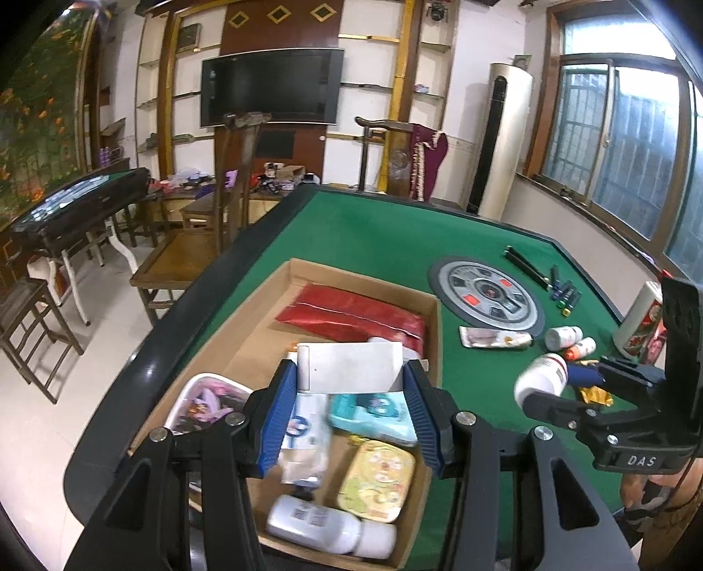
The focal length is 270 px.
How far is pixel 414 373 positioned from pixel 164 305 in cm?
103.5

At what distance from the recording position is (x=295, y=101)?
1745 millimetres

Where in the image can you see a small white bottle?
(330, 534)

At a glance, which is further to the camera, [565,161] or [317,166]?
[317,166]

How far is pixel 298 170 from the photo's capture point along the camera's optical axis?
6.882 feet

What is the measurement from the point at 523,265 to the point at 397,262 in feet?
1.019

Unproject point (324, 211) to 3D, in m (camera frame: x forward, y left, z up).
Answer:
(0.626, 0.063, 0.202)

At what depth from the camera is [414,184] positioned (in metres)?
1.270

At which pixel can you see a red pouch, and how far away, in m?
(352, 314), 0.299 m

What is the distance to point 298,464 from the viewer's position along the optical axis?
15.3 cm

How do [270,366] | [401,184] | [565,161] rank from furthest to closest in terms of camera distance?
[565,161] → [401,184] → [270,366]

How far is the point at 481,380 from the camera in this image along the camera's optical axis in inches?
10.82

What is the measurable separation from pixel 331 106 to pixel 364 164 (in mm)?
1118

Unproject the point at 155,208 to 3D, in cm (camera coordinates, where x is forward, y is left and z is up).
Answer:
(188.5, 176.5, 78.9)

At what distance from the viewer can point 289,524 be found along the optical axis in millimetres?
119

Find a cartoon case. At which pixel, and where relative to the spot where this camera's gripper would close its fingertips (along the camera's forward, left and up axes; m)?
(378, 479), offset (0.031, -0.020, -0.098)

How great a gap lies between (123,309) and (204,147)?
1731 millimetres

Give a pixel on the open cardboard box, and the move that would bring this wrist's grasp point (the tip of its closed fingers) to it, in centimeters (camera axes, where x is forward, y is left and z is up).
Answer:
(259, 351), offset (14.3, 9.7, -2.5)

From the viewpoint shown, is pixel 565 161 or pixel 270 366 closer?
pixel 270 366

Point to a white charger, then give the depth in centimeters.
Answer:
[352,362], 11.6 centimeters

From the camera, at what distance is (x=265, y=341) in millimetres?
286

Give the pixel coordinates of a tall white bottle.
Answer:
(637,320)

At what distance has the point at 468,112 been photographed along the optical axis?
1.812 meters
